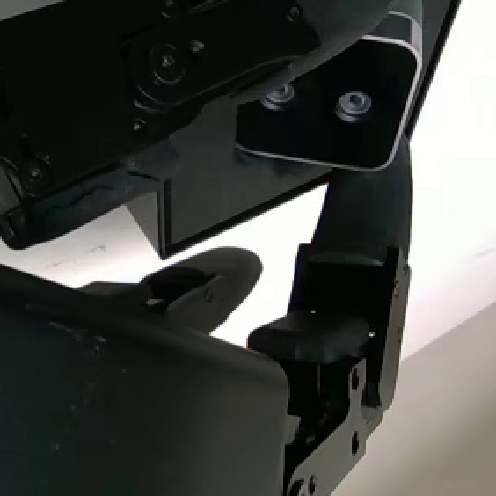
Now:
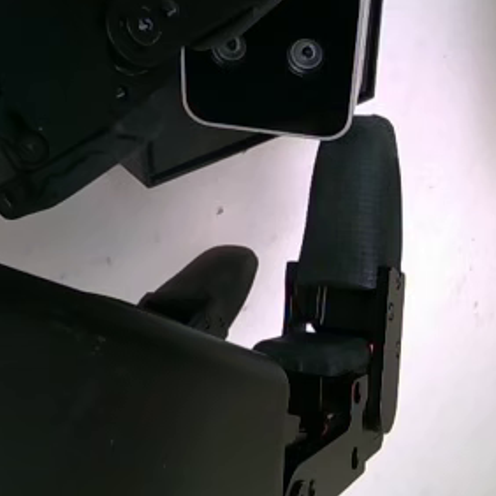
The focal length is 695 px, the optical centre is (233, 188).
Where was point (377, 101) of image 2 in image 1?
hidden
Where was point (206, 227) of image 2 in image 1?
hidden
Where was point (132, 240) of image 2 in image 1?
[136, 227]
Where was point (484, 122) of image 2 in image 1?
out of view
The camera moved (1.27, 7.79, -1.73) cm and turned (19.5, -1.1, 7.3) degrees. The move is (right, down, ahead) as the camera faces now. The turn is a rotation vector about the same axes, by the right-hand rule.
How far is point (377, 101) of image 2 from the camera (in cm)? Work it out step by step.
Same point in image 1: hidden, so can't triangulate
Depth by eye ~ 28.4 cm
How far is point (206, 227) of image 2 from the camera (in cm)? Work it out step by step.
Same point in image 1: hidden, so can't triangulate
Depth by eye ~ 25.6 cm
